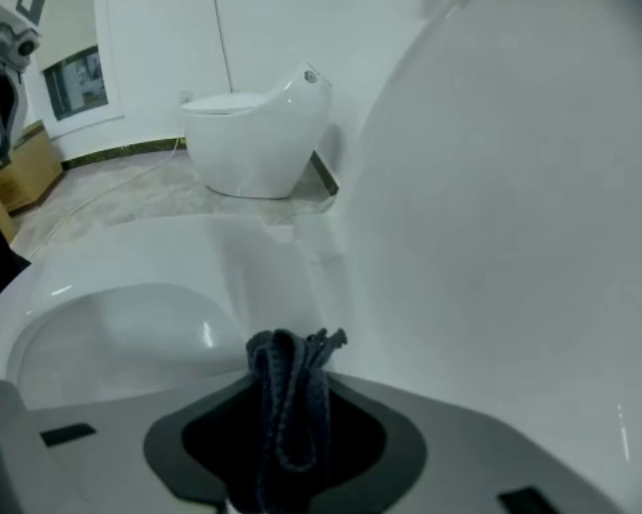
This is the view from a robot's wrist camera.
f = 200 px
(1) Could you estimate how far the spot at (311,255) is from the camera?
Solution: The spot at (311,255) has a depth from the camera of 206 mm.
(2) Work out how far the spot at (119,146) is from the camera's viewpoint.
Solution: The spot at (119,146) sits 1016 mm from the camera.
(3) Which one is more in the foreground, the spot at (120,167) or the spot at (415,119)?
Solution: Between the spot at (120,167) and the spot at (415,119), the one that comes first in depth is the spot at (415,119).
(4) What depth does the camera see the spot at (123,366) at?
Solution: The distance from the camera to the spot at (123,366) is 181 mm.
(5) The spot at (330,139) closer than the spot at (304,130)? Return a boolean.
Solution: False
